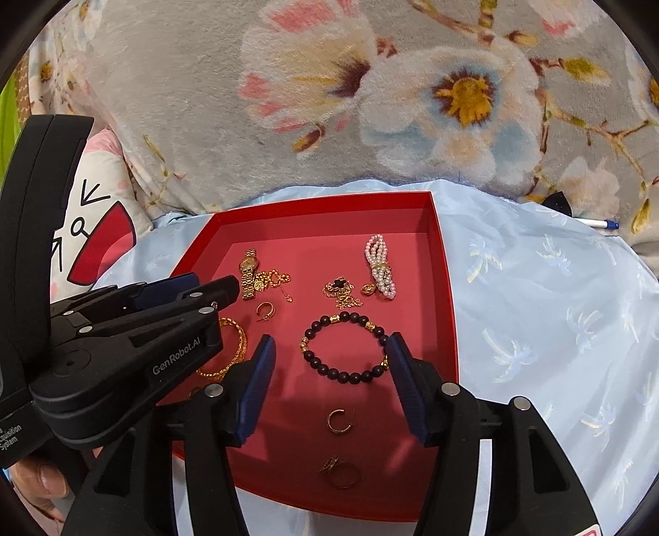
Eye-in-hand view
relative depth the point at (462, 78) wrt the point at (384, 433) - 3.3 cm
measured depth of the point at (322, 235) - 27.2 cm
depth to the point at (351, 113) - 24.8 cm
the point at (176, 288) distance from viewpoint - 15.2 cm
